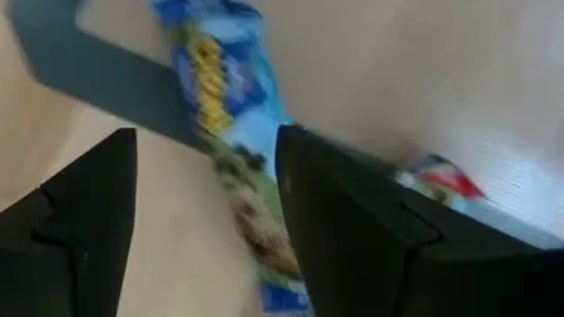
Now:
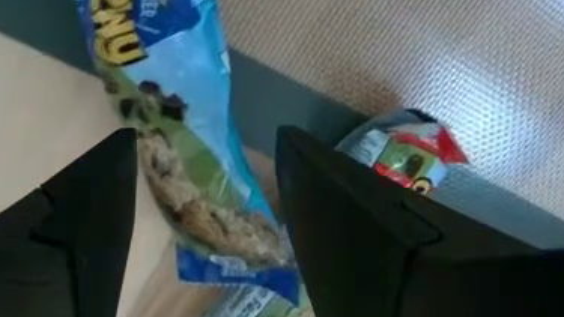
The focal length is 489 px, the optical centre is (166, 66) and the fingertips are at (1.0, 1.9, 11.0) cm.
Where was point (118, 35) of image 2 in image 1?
[213, 110]
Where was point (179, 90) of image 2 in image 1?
[261, 150]
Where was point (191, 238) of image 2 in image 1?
[275, 269]
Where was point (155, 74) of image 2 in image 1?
[242, 138]
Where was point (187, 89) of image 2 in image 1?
[265, 148]
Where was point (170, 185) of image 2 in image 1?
[258, 224]
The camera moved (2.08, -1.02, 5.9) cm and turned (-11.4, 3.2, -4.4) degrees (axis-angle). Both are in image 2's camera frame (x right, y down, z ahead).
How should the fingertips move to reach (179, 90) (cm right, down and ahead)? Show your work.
Same point in image 1: (261, 150)
Lens distortion: small
With the camera's turn undone = (261, 150) rotated by (11.4, -3.2, 4.4) degrees = (229, 57)
Disparity in x = 229 − 179 = 50 px
Pixels from centre = 229 − 166 = 63 px
Depth = (focal length × move right − pixels from centre × move ahead) ÷ disparity = (489 × 2.08 − 63 × 5.9) ÷ 50 = (1017.12 − 371.7) ÷ 50 = 645.42 ÷ 50 = 12.9 cm
Right of the camera = (x − centre x) × depth ÷ focal length = (179 − 166) × 12.9 ÷ 489 = 0.3 cm
Down from the camera = (y − centre y) × depth ÷ focal length = (90 − 66) × 12.9 ÷ 489 = 0.6 cm
Offset = (right, down, depth) − fingertips = (0.3, 0.6, 12.9) − (1.0, 1.9, 11.0) = (-0.7, -1.3, 1.9) cm
Would the fingertips close on that exact spot? no
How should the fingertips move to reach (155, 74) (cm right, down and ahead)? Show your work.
Same point in image 1: (242, 138)
Lens distortion: small
With the camera's turn undone = (242, 138) rotated by (11.4, -3.2, 4.4) degrees = (212, 45)
Disparity in x = 212 − 155 = 57 px
Pixels from centre = 212 − 166 = 46 px
Depth = (focal length × move right − pixels from centre × move ahead) ÷ disparity = (489 × 2.08 − 46 × 5.9) ÷ 57 = (1017.12 − 271.4) ÷ 57 = 745.72 ÷ 57 = 13.1 cm
Right of the camera = (x − centre x) × depth ÷ focal length = (155 − 166) × 13.1 ÷ 489 = -0.3 cm
Down from the camera = (y − centre y) × depth ÷ focal length = (74 − 66) × 13.1 ÷ 489 = 0.2 cm
Offset = (right, down, depth) − fingertips = (-0.3, 0.2, 13.1) − (1.0, 1.9, 11.0) = (-1.3, -1.7, 2.1) cm
Would the fingertips close on that exact spot? no
